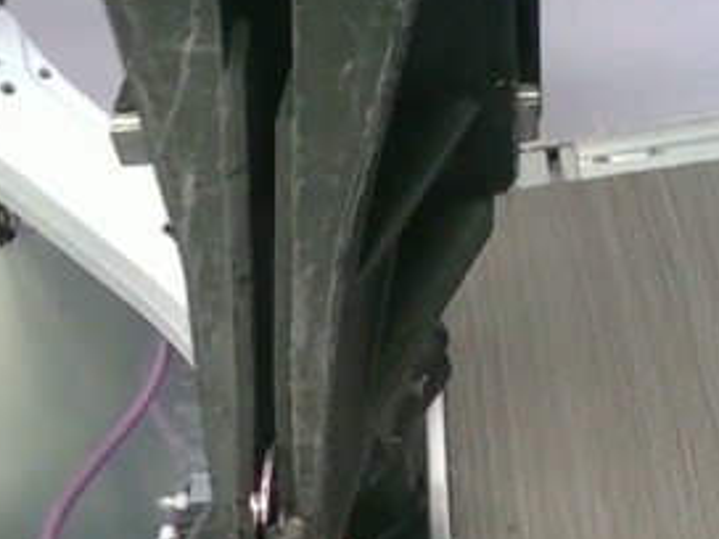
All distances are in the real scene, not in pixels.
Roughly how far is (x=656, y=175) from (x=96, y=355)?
0.36 metres

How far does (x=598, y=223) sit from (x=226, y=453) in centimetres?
56.4

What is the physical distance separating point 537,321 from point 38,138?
0.30 metres

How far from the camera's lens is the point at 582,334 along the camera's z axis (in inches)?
25.05

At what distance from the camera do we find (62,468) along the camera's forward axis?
639 mm

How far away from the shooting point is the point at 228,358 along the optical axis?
15.1 centimetres

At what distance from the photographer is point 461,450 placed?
1.968 ft

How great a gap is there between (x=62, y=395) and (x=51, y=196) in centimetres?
24.4

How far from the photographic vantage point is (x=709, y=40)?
29.69 inches

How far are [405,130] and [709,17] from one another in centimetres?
63.4

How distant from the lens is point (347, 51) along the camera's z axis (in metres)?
0.15

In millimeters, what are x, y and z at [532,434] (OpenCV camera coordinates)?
(89, 87, 597)

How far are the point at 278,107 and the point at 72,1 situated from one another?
0.63 m

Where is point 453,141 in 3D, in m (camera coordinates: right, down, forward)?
(0.012, -0.017, 0.160)

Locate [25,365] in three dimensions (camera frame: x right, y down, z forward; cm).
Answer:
(-20.9, 6.0, 69.9)

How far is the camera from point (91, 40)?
2.509ft

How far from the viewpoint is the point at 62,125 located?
0.47 metres

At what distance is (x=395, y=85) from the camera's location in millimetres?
152
